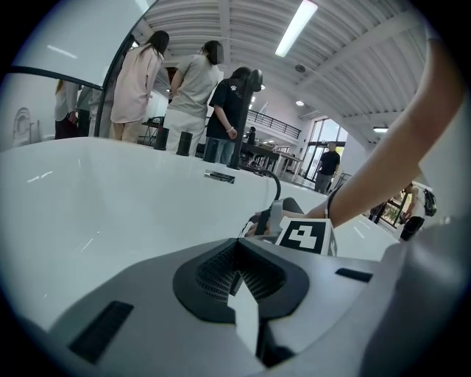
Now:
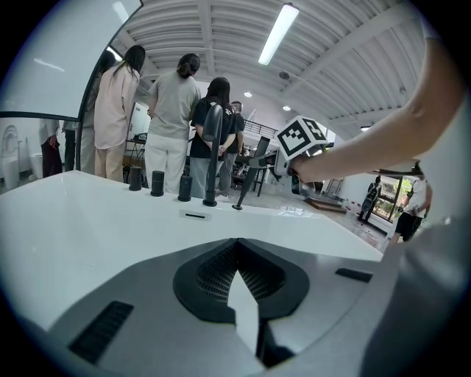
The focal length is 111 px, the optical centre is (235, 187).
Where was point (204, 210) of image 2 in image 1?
[229, 173]
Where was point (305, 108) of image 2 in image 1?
[319, 104]
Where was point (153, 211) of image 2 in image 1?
[177, 170]
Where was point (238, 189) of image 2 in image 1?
hidden
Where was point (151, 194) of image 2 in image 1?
[177, 154]
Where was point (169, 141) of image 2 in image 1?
[188, 119]
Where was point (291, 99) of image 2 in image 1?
[306, 93]
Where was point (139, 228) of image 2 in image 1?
[159, 188]
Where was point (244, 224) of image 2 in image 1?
[265, 191]
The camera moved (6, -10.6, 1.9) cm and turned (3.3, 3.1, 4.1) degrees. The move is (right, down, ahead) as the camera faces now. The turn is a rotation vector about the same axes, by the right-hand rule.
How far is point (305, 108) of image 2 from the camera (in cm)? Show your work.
Same point in image 1: (319, 104)
Lens distortion: too large to triangulate
Depth by eye: about 238.7 cm
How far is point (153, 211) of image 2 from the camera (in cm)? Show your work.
Same point in image 1: (177, 170)
Lens distortion: too large to triangulate
Depth by eye: about 31.9 cm
